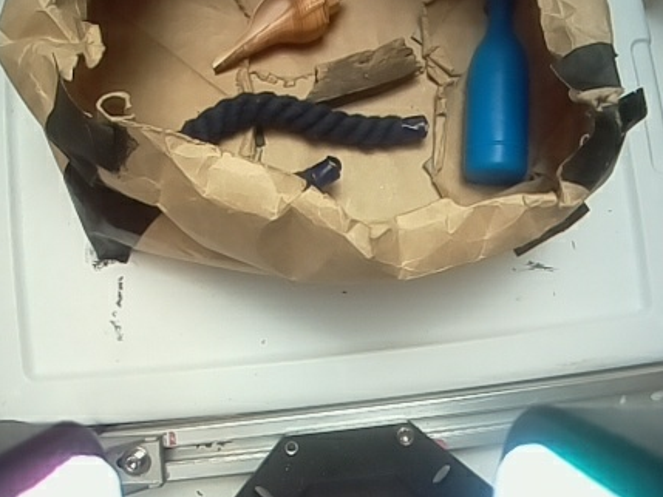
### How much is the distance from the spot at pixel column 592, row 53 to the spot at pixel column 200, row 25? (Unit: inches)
8.3 in

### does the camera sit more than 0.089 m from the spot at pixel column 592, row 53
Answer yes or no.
Yes

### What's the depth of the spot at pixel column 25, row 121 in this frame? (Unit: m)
0.290 m

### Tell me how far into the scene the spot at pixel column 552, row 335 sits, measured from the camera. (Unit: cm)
28.7 cm

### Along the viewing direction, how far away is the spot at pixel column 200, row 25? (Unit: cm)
29.8 cm

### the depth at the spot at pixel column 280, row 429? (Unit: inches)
10.8 in

